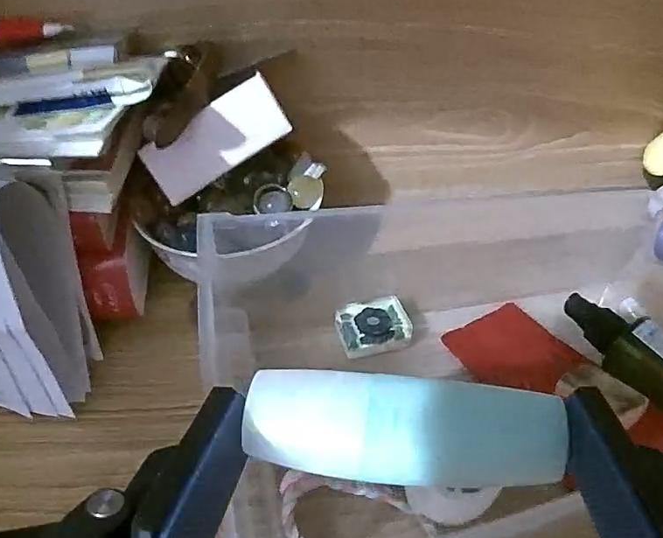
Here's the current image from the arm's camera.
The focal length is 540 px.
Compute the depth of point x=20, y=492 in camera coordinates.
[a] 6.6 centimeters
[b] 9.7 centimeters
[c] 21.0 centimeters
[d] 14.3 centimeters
c
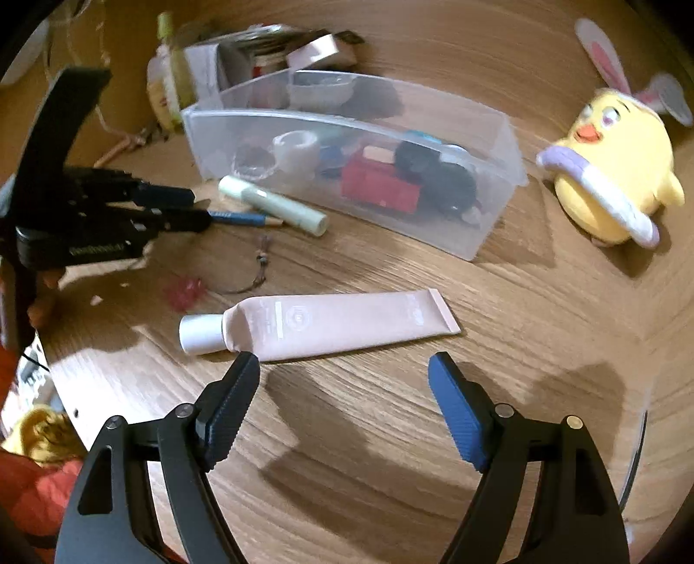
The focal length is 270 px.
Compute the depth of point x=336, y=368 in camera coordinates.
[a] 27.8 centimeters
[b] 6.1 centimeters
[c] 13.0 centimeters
c
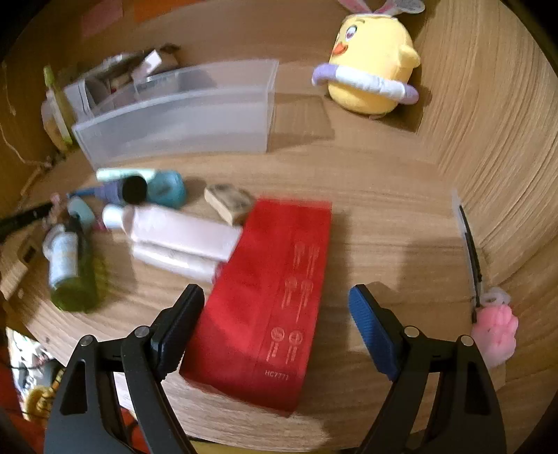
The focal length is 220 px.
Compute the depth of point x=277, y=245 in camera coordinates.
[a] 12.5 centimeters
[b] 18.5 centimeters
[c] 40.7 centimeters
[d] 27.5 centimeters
a
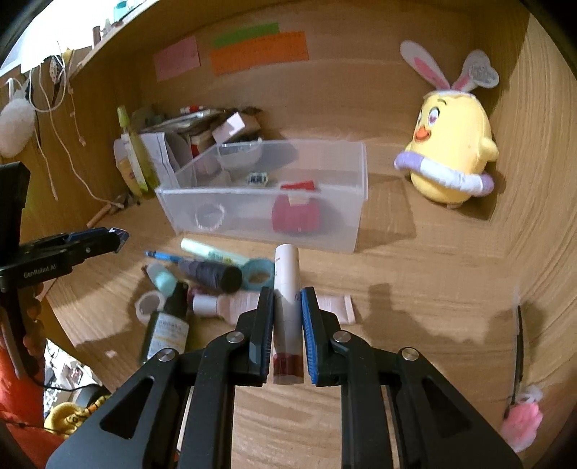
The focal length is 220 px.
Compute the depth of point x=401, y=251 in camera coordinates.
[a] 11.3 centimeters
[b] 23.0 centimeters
b
